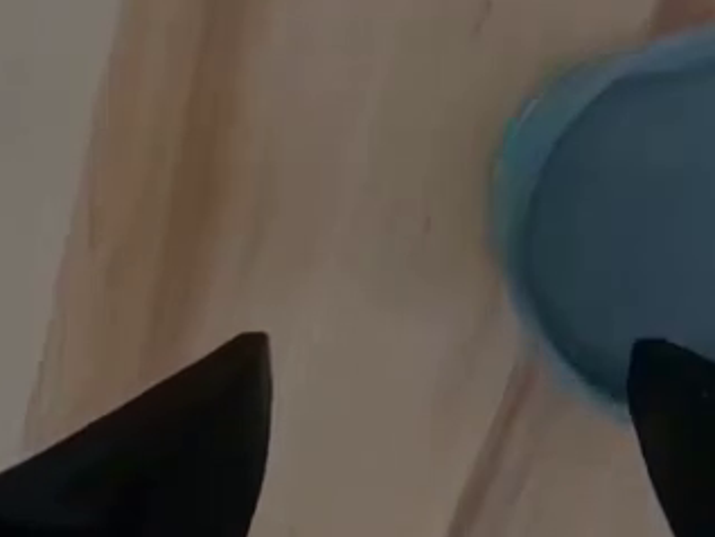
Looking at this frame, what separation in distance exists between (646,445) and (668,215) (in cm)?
5.2

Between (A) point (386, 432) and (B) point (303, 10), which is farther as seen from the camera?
(A) point (386, 432)

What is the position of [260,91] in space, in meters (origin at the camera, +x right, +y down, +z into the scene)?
(-0.018, -0.033, 0.135)

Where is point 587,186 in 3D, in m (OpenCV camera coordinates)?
(0.043, -0.015, 0.133)

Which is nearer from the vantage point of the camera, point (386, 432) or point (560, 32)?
point (560, 32)

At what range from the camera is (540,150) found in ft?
0.417

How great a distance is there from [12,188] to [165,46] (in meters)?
0.041

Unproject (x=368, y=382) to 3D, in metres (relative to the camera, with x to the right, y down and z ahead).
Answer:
(0.003, 0.023, 0.151)

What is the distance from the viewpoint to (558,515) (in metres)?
0.159

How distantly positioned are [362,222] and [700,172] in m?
0.064

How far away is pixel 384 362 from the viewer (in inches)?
5.90

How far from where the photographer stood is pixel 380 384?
0.497ft

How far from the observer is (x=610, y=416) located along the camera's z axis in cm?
14.7

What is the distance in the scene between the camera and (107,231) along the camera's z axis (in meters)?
0.145

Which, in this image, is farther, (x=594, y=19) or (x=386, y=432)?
(x=386, y=432)

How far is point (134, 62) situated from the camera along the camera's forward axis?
135mm

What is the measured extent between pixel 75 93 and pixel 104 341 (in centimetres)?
4.9

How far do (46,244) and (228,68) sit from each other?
0.165 ft

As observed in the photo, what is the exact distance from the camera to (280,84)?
135 mm

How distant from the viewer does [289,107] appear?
13.6cm
